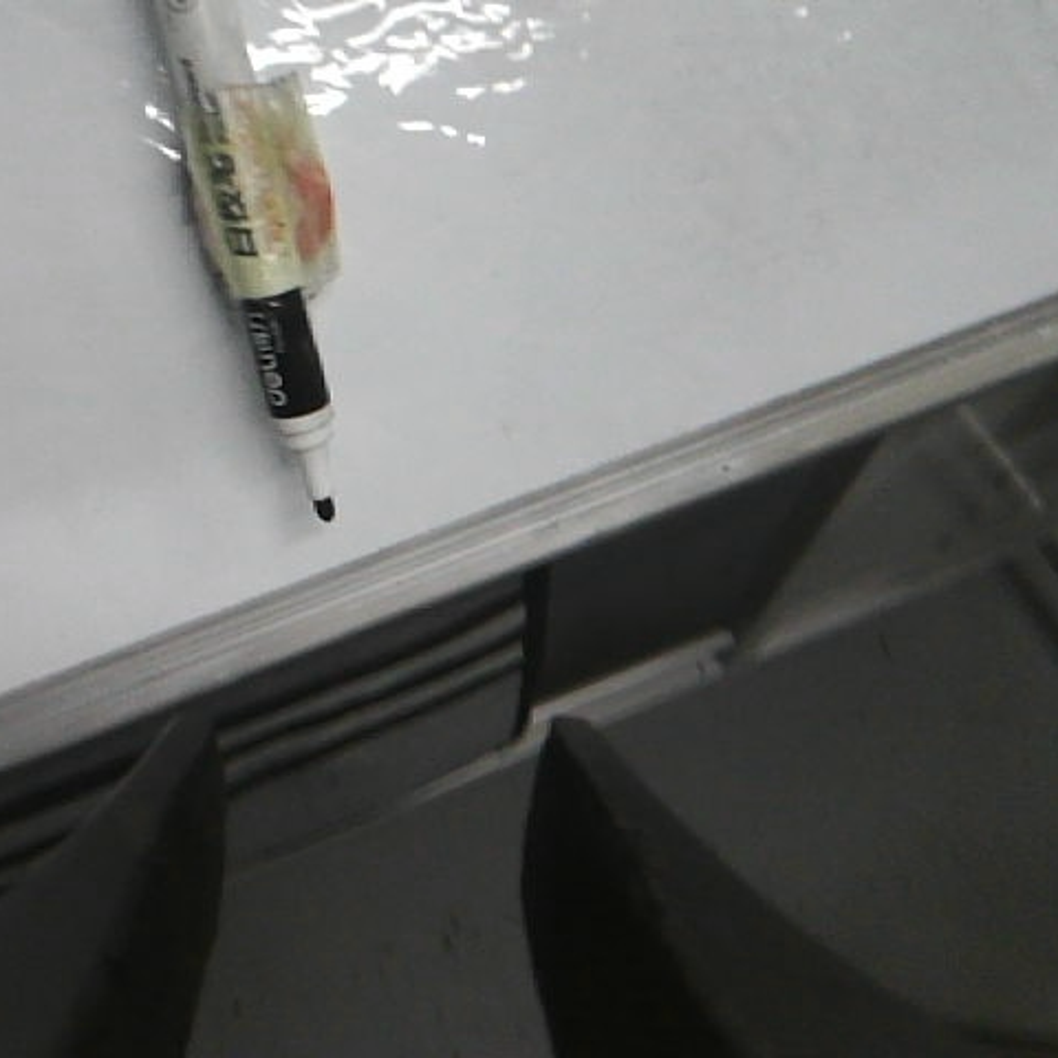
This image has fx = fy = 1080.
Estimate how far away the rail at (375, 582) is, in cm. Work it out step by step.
Actual size ~ 1.7 cm
Opposite edges: (366, 559), (388, 616)
Size in the image = sqrt((388 - 366)**2 + (616 - 559)**2) = 61 px
Distance from the camera = focal length * actual size / size in the image = 1080 * 1.7 / 61 = 30.1 cm
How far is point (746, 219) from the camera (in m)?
0.277
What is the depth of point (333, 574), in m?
0.287
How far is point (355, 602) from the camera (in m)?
0.289
